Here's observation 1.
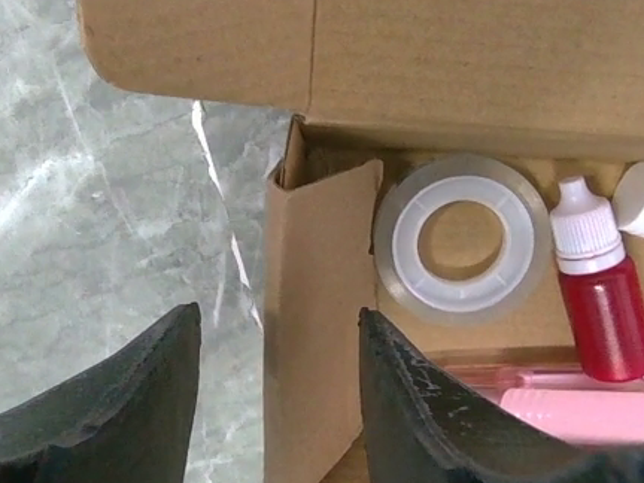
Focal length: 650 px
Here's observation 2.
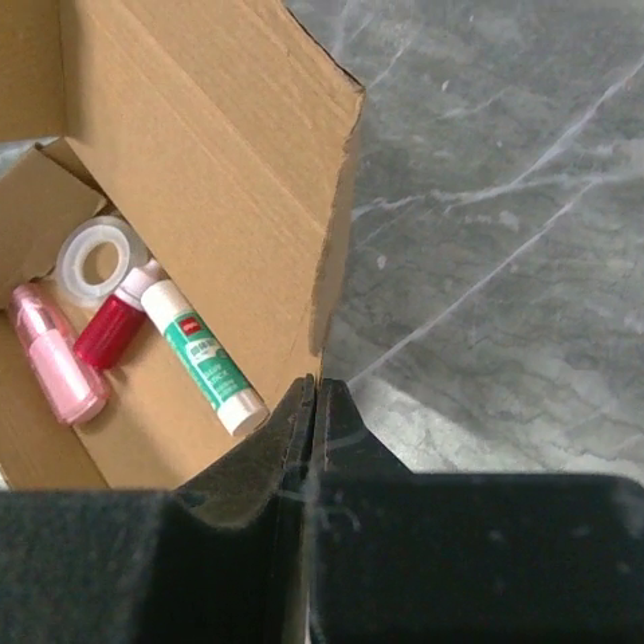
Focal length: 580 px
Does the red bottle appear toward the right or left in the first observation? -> Right.
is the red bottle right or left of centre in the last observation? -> Left.
